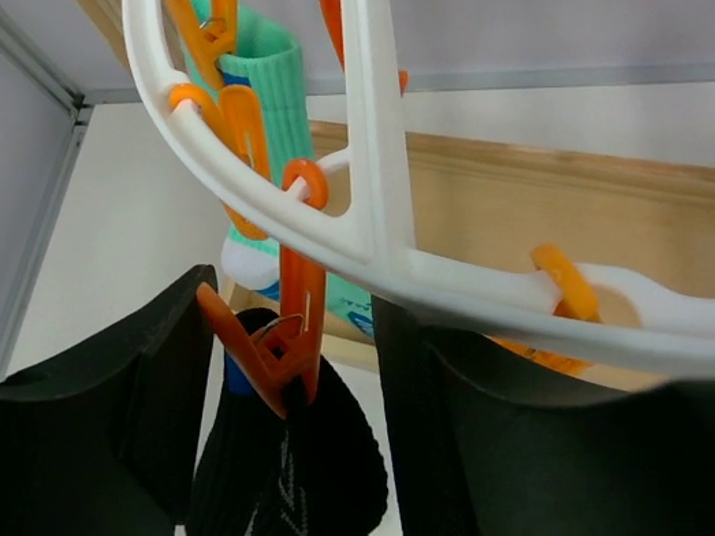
Q: Point to an orange pin, then give the depth in m.
A: (300, 282), 0.13 m
